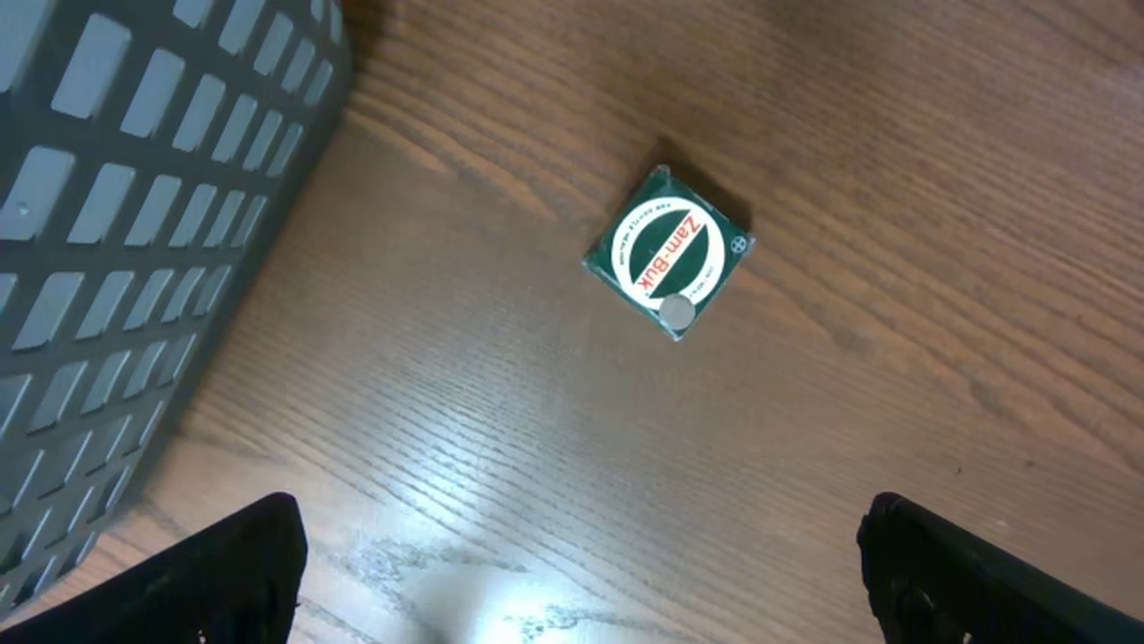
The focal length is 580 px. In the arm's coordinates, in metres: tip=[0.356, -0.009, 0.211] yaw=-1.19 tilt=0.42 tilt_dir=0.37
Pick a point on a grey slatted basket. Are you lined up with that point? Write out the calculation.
Grey slatted basket: pixel (172, 97)
Spot straight below the gripper: (570, 372)
Gap right in the image ≈ -0.123 m
Gap up in the image ≈ 0.098 m
Image right, in the arm's axes = (cos(yaw), sin(yaw)) = (cos(-1.19), sin(-1.19)) = (0.372, -0.928)
Image up, in the arm's axes = (-sin(yaw), cos(yaw)) = (0.928, 0.372)
Move = gap right × image right + gap up × image up = -0.123 × (0.372, -0.928) + 0.098 × (0.928, 0.372) = (0.045, 0.151) m
Target = tip + move = (0.356, -0.009) + (0.045, 0.151) = (0.401, 0.142) m
Length of the move = √(0.045² + 0.151²) = 0.158 m
Lined up (within 0.02 m)? 0.158 ≥ 0.02, so no
